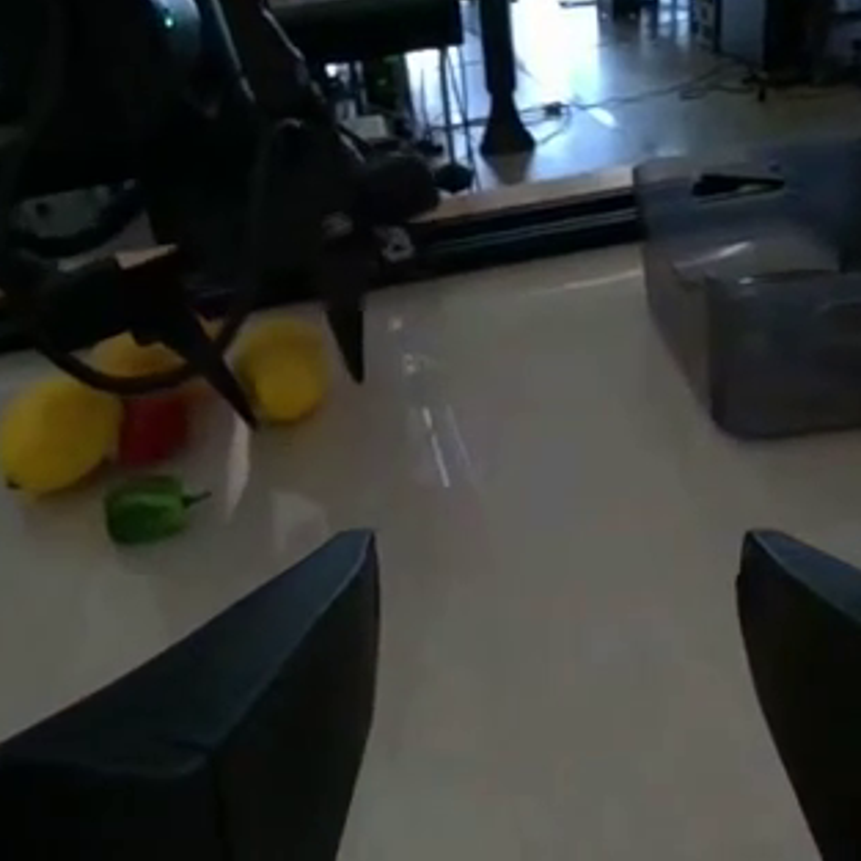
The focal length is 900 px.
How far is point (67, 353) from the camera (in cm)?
38.7
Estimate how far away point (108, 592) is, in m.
0.366
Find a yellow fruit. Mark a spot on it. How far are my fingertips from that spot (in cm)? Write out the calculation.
Where the fingertips would meet: at (570, 568), depth ≈ 10.9 cm
Yellow fruit: at (64, 419), depth ≈ 41.3 cm
Ahead = object depth - fingertip depth = 41.3 - 10.9 = 30.4 cm
Right of the fingertips ≈ -20.4 cm
Down from the fingertips ≈ -1.7 cm
Distance = √(ahead² + right² + down²) = √(30.4² + (-20.4)² + (-1.7)²) = 36.6 cm
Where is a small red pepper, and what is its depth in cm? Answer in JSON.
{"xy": [155, 422], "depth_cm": 43.7}
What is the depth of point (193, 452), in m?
0.449
